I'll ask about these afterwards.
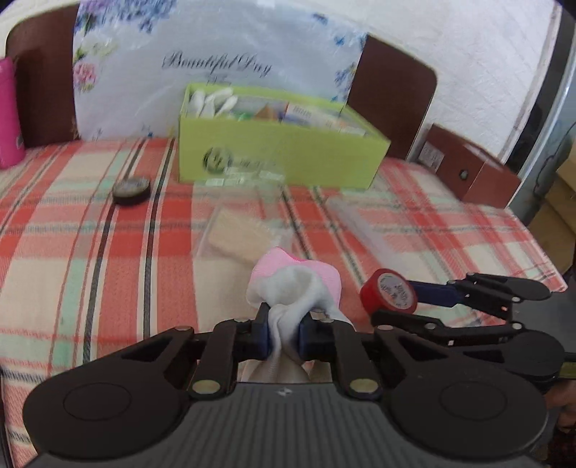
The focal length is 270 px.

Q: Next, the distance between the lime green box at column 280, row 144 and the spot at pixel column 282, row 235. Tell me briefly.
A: Just about 11.1 cm.
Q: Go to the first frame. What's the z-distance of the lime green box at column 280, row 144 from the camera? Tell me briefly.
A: About 30.5 cm.
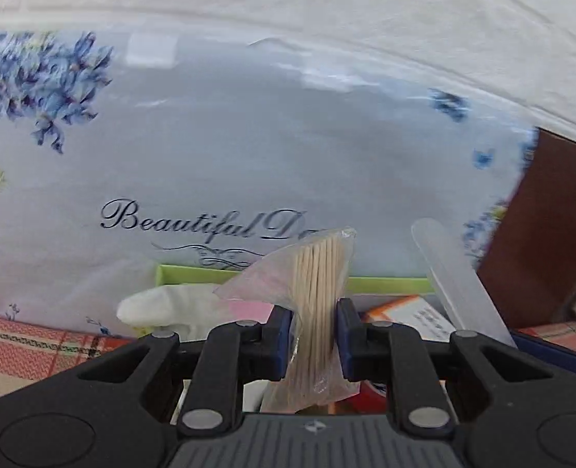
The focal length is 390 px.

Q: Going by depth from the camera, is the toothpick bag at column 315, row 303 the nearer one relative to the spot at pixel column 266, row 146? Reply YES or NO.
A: YES
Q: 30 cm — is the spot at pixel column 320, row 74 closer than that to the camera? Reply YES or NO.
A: YES
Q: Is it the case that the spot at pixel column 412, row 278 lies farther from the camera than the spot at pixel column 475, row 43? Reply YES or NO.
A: YES
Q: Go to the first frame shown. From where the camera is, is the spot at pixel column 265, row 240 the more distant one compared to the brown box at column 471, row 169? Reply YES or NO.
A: NO
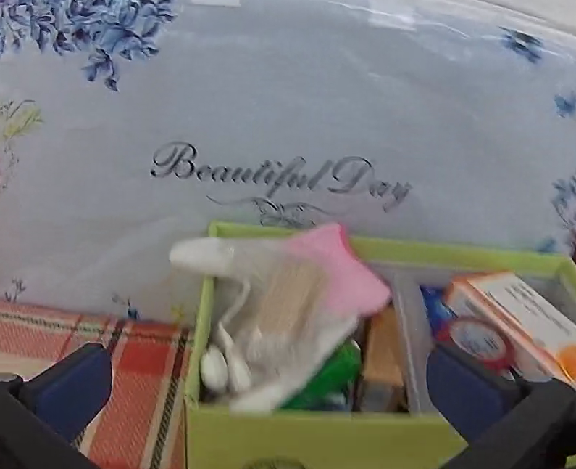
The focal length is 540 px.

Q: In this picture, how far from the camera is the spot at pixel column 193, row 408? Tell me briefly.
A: Close to 23.3 cm.
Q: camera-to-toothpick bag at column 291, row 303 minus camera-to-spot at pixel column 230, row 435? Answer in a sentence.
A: That's about 5.5 cm.
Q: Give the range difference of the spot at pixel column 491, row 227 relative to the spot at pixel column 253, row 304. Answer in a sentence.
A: That's about 8.0 cm.
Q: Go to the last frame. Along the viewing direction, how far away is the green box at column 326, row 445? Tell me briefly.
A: About 25.0 cm from the camera.
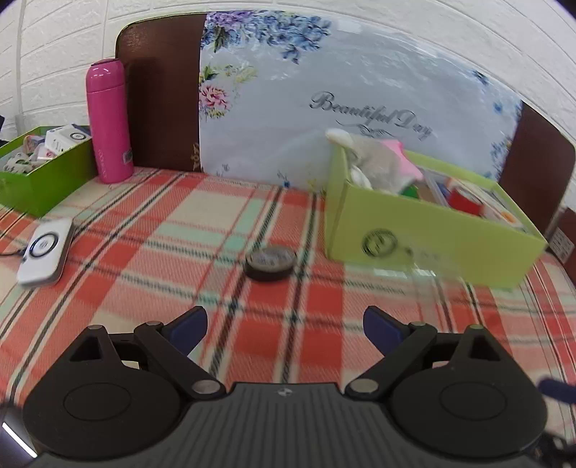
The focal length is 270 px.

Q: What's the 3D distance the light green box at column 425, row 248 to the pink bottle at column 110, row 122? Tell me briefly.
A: Best guess: 44.2 cm.
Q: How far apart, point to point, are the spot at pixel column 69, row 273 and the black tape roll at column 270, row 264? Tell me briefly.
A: 20.6 cm
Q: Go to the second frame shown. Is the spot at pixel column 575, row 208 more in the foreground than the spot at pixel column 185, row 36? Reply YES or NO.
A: NO
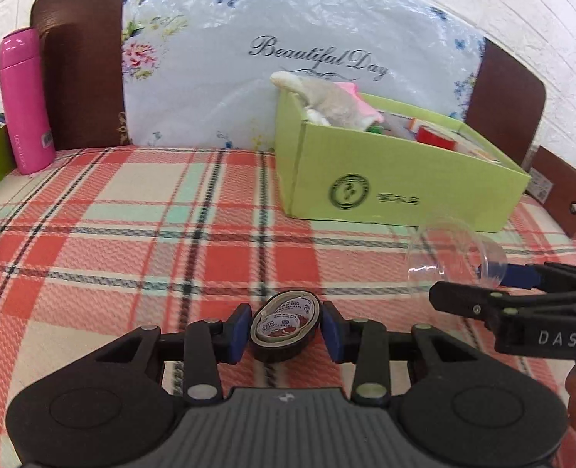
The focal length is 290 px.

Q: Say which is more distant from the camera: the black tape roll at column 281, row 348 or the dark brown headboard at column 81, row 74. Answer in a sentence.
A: The dark brown headboard, it's more distant.
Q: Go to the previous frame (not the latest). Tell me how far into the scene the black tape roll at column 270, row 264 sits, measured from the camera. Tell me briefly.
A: Estimated at 23.1 cm.
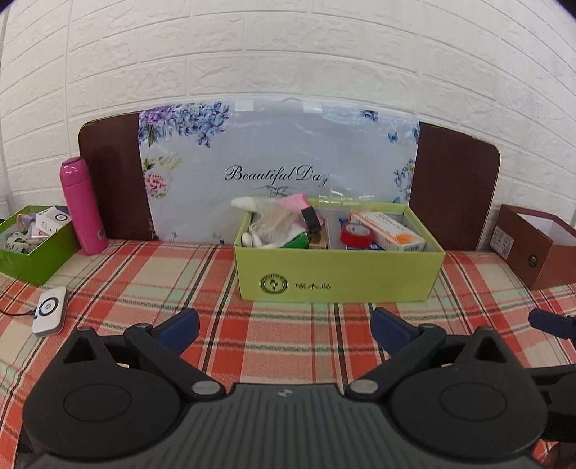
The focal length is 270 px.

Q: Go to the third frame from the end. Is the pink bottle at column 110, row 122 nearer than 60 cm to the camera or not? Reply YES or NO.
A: YES
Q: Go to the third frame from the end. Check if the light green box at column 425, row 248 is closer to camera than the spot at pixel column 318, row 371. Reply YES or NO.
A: NO
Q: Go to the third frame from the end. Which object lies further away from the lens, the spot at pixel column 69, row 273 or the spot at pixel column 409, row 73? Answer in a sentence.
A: The spot at pixel column 409, row 73, it's more distant.
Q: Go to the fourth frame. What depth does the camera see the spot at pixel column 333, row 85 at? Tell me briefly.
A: Close to 30.1 cm.
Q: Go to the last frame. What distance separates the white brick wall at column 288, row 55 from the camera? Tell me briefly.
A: 35.5 cm, roughly.
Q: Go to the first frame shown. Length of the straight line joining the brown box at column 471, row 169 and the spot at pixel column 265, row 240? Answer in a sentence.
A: It comes to 48.2 cm.
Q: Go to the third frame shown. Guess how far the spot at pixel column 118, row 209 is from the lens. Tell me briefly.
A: Roughly 36.3 cm from the viewpoint.
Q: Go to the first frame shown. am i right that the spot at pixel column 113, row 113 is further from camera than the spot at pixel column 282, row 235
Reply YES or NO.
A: YES
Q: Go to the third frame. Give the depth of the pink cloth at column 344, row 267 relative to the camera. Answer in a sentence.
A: It's roughly 34.5 cm from the lens.
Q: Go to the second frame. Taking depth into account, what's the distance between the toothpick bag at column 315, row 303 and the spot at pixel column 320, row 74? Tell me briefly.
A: Approximately 14.4 cm.
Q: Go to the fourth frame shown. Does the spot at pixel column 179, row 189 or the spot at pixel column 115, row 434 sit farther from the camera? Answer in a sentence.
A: I'd go with the spot at pixel column 179, row 189.
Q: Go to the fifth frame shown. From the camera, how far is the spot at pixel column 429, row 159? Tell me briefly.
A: Estimated at 21.8 cm.
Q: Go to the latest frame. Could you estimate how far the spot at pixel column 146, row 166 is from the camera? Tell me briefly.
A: 41.9 cm.
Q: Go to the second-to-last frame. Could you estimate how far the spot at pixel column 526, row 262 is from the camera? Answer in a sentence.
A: The spot at pixel column 526, row 262 sits about 27.0 cm away.
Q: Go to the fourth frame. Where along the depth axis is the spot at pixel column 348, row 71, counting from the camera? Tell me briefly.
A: 28.6 cm.
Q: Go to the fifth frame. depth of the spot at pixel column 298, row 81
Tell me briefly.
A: Roughly 26.0 cm.
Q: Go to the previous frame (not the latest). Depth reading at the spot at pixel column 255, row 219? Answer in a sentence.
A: The camera is 24.1 cm from the spot at pixel column 255, row 219.
